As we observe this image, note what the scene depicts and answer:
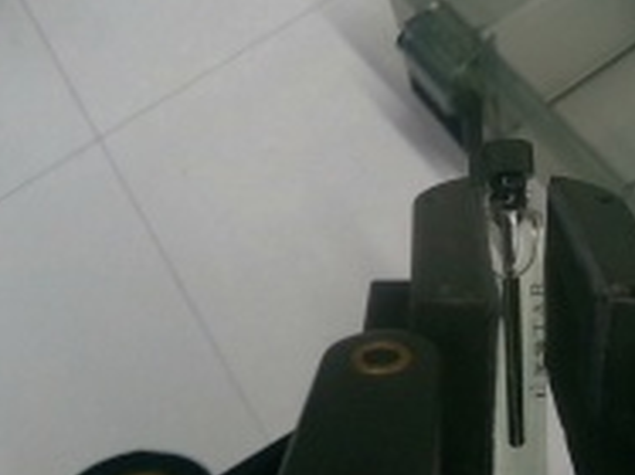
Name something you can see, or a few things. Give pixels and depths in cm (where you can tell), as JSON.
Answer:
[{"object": "small clear vial", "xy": [524, 361]}, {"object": "latch", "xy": [439, 55], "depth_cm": 16.4}]

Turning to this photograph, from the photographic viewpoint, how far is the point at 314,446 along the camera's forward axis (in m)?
0.061

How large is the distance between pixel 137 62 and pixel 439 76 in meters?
0.105

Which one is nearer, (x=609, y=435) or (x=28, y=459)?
(x=609, y=435)

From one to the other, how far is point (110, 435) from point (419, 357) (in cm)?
13.0

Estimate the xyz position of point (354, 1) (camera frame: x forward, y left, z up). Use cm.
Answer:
(21.9, -1.2, 7.1)

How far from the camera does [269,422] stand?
0.174 meters

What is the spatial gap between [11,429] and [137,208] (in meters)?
0.061

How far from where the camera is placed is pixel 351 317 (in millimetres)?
178

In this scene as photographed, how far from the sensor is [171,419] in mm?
181

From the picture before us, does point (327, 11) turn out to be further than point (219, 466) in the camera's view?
Yes

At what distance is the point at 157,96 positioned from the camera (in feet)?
0.733

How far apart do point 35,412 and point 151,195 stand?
0.199 ft

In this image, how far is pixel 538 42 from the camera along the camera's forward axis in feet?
0.530

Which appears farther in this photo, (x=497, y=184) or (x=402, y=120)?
(x=402, y=120)

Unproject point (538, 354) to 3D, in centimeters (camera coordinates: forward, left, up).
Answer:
(9.0, -2.8, -1.5)

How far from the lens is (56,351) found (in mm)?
197

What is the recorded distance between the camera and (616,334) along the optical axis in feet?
0.225
